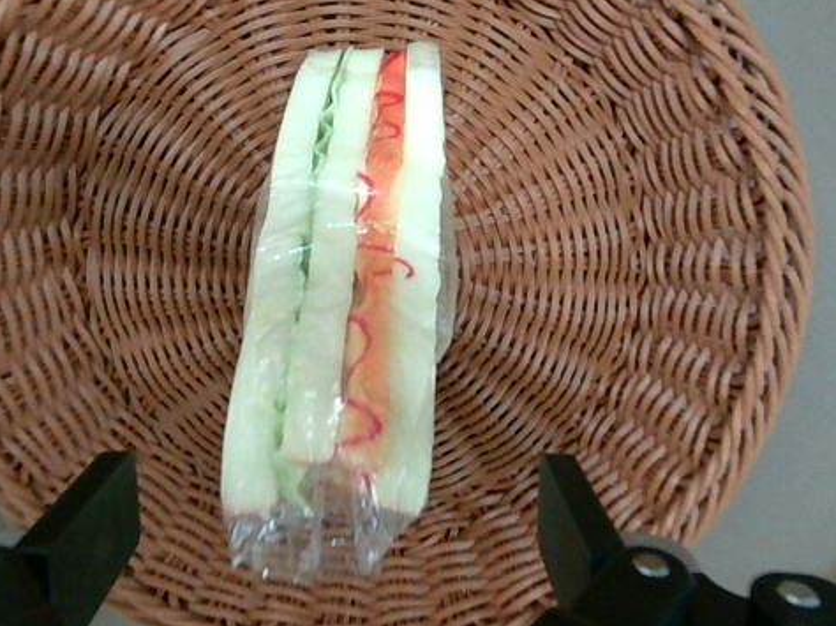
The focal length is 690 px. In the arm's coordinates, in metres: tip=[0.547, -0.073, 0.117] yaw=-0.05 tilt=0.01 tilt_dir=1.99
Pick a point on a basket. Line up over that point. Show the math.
Basket: pixel (618, 168)
Where the gripper would land: (344, 464)
Error right in the picture ≈ 0.096 m
Error up in the picture ≈ 0.066 m
Picture right, in the arm's axes = (cos(yaw), sin(yaw)) = (cos(-0.05), sin(-0.05)) = (0.999, -0.050)
Picture up, in the arm's axes = (-sin(yaw), cos(yaw)) = (0.050, 0.999)
Move = error right · picture right + error up · picture up = 0.096 · (0.999, -0.050) + 0.066 · (0.050, 0.999) = (0.099, 0.061) m
Goal = tip + move = (0.547, -0.073) + (0.099, 0.061) = (0.646, -0.012) m
Length of the move = √(0.099² + 0.061²) = 0.116 m
Lined up before the move (within 0.02 m)? 0.116 ≥ 0.02, so no
